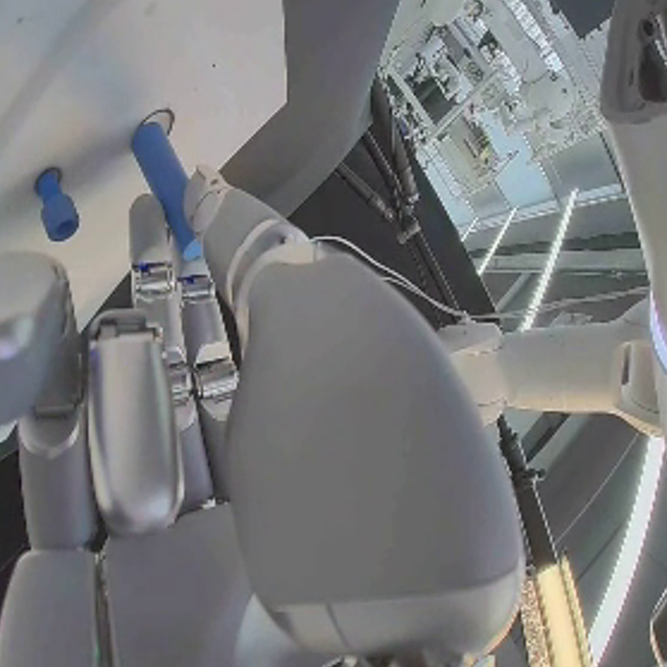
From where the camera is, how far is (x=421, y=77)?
123.77 inches

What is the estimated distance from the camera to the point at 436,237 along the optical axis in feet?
4.742

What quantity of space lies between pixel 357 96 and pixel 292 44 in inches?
9.43

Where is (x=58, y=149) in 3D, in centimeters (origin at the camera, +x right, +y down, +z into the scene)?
(-9.6, -5.3, 7.9)

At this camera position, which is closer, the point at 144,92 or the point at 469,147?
the point at 144,92

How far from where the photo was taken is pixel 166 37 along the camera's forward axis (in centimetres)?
8.7

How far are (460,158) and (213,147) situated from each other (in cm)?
354.9

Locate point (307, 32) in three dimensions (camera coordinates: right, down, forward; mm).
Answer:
(-10, -151, 168)

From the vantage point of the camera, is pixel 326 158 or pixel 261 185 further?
pixel 326 158

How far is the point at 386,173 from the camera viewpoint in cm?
69.5

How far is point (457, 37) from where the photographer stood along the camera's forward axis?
265.3 centimetres

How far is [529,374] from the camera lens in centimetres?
40.0

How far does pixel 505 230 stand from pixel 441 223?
3495 millimetres

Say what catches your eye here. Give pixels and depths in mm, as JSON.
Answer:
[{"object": "short blue peg", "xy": [58, 202], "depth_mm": 81}, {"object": "slim blue peg", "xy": [161, 185], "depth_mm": 115}]

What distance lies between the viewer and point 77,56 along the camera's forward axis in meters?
0.061

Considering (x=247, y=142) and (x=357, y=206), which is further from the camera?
(x=357, y=206)

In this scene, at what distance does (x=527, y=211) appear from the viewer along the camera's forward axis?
4037mm

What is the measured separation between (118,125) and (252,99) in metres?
0.103
